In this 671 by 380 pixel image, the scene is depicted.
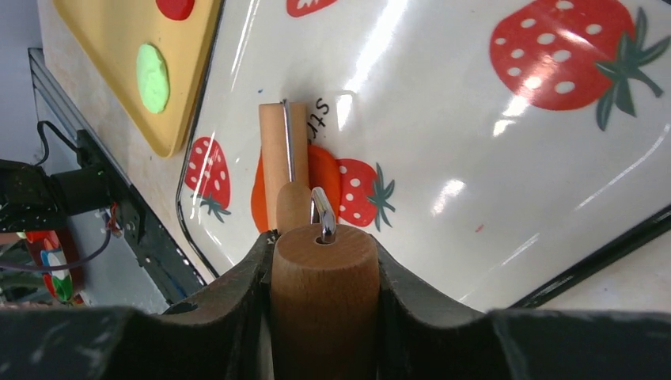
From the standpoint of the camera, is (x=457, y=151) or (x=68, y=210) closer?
(x=457, y=151)

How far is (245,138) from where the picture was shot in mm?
282

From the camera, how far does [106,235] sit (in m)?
0.564

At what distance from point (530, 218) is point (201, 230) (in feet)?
1.048

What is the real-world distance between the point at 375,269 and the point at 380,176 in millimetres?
125

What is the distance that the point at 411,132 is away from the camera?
190 millimetres

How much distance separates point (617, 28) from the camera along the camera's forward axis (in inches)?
4.98

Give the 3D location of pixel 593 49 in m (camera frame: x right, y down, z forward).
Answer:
(0.101, -0.056, 0.132)

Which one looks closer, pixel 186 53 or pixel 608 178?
pixel 608 178

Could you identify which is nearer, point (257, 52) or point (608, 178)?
point (608, 178)

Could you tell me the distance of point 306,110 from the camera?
0.762ft

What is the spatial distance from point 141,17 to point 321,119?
0.243m

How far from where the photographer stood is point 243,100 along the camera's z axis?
0.886ft

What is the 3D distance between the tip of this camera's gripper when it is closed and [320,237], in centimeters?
4.8

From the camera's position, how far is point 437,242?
7.86 inches

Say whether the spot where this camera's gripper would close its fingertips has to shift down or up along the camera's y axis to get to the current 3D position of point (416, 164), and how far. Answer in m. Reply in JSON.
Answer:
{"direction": "up", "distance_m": 0.036}

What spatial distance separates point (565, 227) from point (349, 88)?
13.5 centimetres

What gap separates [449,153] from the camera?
7.08 inches

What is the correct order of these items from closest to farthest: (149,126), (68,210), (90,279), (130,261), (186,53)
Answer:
(186,53) < (149,126) < (68,210) < (130,261) < (90,279)

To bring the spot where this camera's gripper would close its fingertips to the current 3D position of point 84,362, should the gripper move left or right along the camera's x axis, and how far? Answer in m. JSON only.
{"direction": "left", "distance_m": 0.019}

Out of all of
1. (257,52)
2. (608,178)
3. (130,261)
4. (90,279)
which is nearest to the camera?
(608,178)

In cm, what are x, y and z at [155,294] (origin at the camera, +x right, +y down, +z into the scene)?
(-27.5, 15.7, 51.9)

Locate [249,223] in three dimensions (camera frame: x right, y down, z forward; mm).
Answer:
(-78, 29, 312)

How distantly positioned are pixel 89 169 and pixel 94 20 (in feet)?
0.669

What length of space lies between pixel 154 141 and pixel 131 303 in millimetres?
381

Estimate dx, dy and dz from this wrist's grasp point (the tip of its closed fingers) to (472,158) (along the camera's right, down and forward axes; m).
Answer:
(0.074, -0.037, 0.024)

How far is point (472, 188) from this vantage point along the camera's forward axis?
0.178 m
